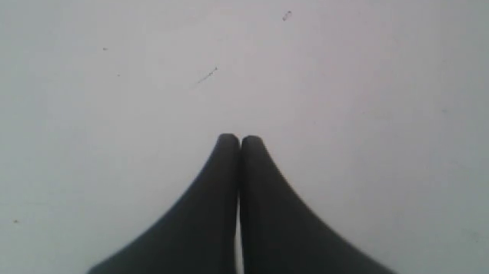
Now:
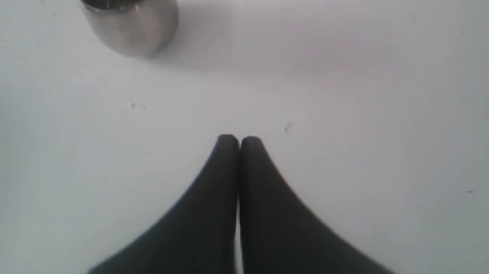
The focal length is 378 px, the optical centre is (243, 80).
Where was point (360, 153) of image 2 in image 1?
[368, 47]
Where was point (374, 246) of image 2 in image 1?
[378, 154]
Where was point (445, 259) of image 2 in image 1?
[459, 168]
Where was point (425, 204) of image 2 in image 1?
[442, 106]
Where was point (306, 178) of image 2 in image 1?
[301, 78]
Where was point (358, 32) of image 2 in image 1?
out of view
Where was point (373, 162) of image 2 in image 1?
[384, 57]
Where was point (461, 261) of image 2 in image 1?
[478, 169]
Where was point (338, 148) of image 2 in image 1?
[342, 41]
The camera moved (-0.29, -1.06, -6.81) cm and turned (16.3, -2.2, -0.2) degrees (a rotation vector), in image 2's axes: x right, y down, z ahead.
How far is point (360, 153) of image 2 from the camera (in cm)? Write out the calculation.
Same point in image 1: (368, 47)
Lens distortion: small
Without the rotation = (368, 47) rotated by (-16.3, 2.2, 0.2) degrees = (387, 156)
Parallax in x = 387 - 360 = 27 px
Pixels from centre = 387 - 243 = 144 px
Depth = (focal length * move right - pixels from centre * move ahead) / parallax = (378 * (-0.29) - 144 * (-6.81)) / 27 = (-109.62 - (-980.64)) / 27 = 871.02 / 27 = 32.3 cm
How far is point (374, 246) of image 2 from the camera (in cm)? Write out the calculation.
Same point in image 1: (378, 154)
Lens distortion: small
Without the rotation = (378, 154) rotated by (-16.3, 2.2, 0.2) degrees = (410, 279)
Parallax in x = 410 - 374 = 36 px
Pixels from centre = 410 - 243 = 167 px
Depth = (focal length * move right - pixels from centre * move ahead) / parallax = (378 * (-0.29) - 167 * (-6.81)) / 36 = (-109.62 - (-1137.27)) / 36 = 1027.65 / 36 = 28.5 cm
